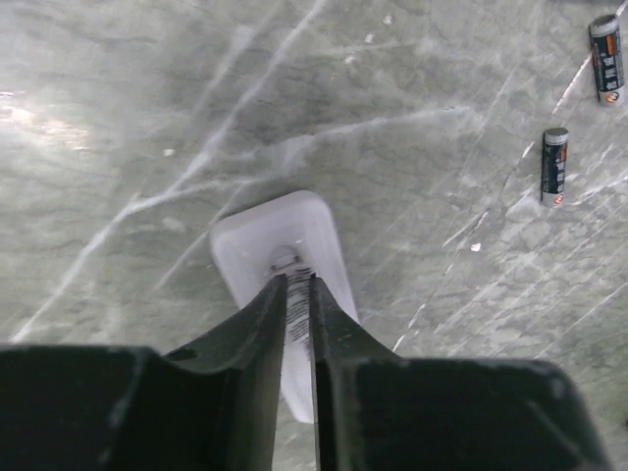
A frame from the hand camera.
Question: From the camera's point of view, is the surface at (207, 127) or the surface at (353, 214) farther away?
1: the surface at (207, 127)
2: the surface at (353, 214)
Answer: 2

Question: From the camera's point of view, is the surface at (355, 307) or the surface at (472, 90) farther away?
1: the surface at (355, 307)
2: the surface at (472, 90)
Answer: 1

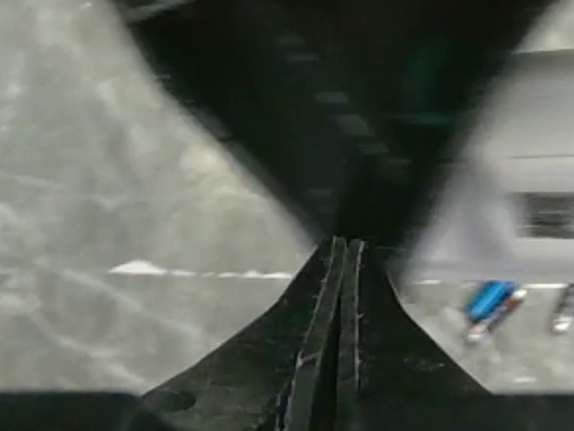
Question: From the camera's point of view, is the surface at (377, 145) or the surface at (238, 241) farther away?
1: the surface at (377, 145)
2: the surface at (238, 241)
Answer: 2

